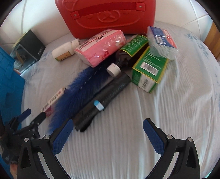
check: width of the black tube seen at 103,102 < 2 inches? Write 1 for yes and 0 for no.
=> 1
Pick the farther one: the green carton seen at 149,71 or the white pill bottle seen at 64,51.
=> The white pill bottle.
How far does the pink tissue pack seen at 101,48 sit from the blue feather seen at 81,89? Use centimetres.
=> The distance is about 10.4 centimetres.
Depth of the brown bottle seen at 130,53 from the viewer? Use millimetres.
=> Roughly 160 millimetres.
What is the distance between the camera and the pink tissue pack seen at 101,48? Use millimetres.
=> Close to 171 millimetres.
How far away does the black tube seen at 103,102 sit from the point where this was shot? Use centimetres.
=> About 15.6 centimetres from the camera.
